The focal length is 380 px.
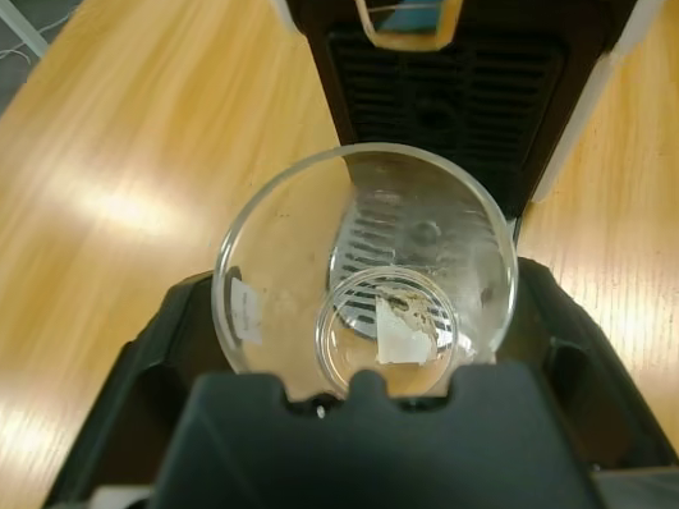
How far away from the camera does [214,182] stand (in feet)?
0.845

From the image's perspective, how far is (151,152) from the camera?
28.0cm

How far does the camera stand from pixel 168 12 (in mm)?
344

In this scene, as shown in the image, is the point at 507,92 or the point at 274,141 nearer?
the point at 507,92

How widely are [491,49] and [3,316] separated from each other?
12.04 inches

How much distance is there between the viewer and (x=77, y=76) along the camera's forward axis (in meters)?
0.334

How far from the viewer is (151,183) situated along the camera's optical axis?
268 mm

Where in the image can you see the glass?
(367, 274)

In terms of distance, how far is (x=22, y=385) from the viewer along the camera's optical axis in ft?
0.733

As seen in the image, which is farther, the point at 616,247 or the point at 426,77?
the point at 616,247

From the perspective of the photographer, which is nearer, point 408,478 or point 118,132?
point 408,478

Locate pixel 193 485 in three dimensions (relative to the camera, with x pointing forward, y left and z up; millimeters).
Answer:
(45, 18, -28)

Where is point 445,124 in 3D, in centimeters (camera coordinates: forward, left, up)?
(13.8, -3.8, 4.6)

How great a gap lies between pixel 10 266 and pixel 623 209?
14.78 inches

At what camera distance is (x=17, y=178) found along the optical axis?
0.979ft

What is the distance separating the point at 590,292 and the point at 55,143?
0.372 metres

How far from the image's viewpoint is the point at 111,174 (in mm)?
280

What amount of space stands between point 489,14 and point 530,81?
2.4cm
